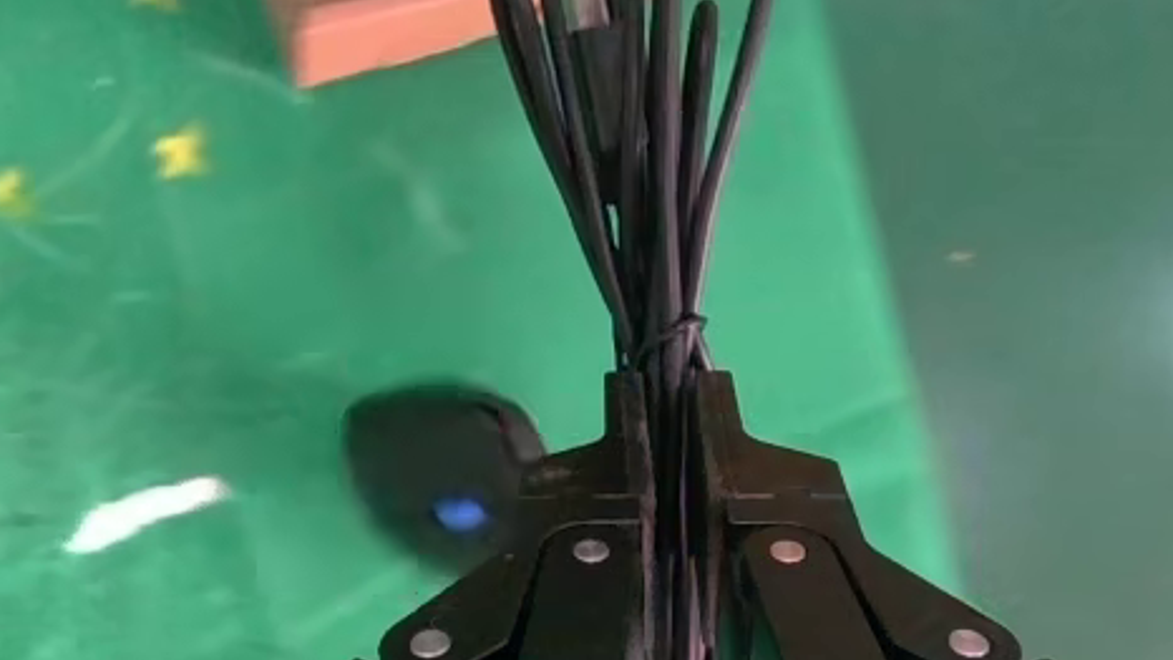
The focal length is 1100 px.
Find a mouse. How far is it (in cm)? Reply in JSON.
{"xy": [439, 442], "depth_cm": 36.9}
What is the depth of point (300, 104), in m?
0.356
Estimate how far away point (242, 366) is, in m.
0.346
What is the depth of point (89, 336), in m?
0.331
